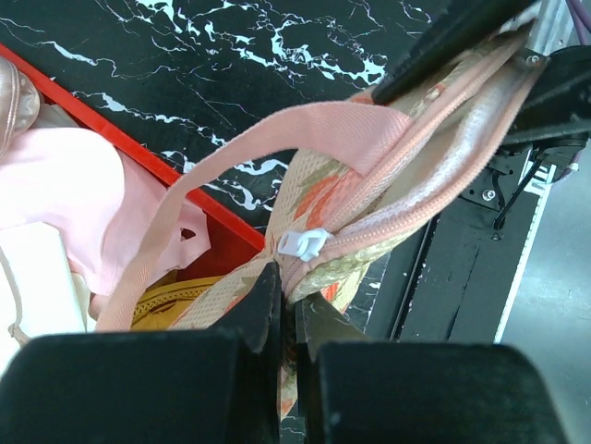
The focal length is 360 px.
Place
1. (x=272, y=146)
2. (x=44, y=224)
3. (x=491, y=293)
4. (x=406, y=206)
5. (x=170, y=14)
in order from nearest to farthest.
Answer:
(x=406, y=206) → (x=272, y=146) → (x=44, y=224) → (x=170, y=14) → (x=491, y=293)

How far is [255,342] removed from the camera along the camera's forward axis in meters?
0.07

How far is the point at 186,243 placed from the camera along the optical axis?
364 mm

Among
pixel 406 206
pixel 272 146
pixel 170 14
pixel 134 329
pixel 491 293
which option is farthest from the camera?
pixel 491 293

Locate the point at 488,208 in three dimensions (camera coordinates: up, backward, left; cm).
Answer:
(2.1, -44.1, -23.7)

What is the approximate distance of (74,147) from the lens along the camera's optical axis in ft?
1.07

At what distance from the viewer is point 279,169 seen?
418 millimetres

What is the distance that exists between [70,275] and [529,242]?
509mm

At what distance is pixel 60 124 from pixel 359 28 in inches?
13.37

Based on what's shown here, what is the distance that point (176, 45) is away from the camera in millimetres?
403

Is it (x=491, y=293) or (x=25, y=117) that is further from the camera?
(x=491, y=293)

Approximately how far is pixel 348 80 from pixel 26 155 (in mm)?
340

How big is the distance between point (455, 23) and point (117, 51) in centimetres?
40.8

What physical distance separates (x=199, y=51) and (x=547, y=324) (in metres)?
0.54

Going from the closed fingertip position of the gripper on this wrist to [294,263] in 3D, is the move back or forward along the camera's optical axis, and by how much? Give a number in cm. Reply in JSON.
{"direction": "back", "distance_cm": 4.5}

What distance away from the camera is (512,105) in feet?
0.32

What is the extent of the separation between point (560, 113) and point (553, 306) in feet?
1.53

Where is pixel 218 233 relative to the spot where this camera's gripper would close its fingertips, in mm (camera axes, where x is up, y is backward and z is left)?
(10, -252, 85)

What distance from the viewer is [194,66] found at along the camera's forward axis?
40.5 centimetres

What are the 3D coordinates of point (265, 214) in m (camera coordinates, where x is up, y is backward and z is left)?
(0.013, -0.418, 0.036)

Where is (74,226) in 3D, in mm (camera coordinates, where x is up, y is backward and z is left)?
(-1, -312, 195)

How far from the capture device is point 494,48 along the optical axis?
0.341 ft

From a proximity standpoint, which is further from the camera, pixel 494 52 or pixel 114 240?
pixel 114 240

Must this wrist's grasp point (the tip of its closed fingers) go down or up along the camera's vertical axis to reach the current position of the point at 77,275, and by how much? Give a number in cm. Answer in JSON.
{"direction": "down", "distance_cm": 2.4}

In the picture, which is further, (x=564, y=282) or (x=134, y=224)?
(x=564, y=282)

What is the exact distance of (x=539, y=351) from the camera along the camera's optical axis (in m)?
0.46

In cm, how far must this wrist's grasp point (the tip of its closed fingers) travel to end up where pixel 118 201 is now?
24.1
